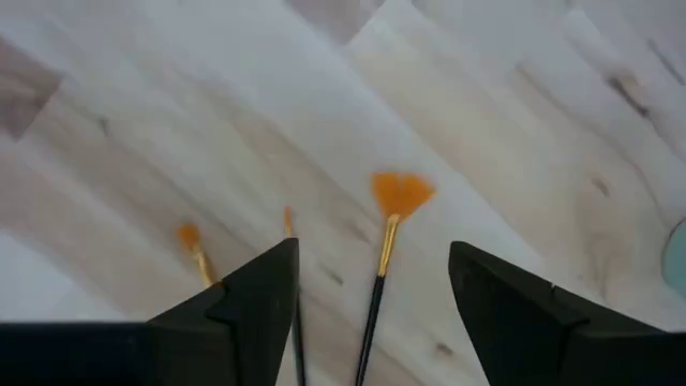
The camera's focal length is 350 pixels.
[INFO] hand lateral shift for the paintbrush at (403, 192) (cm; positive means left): -1.9
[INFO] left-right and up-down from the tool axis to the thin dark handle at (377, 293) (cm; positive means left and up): [-0.7, -5.8]
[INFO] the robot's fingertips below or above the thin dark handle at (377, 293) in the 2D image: above
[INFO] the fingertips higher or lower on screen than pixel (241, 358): higher
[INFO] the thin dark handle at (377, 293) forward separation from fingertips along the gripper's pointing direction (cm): 6.0
